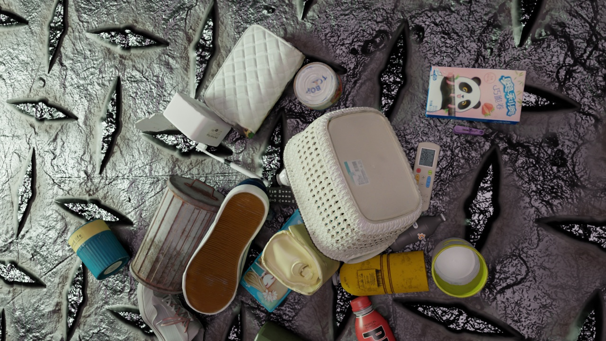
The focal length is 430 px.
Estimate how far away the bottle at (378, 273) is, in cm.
77.2
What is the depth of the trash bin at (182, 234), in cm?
85.2
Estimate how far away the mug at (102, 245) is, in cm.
94.2
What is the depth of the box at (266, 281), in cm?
83.6
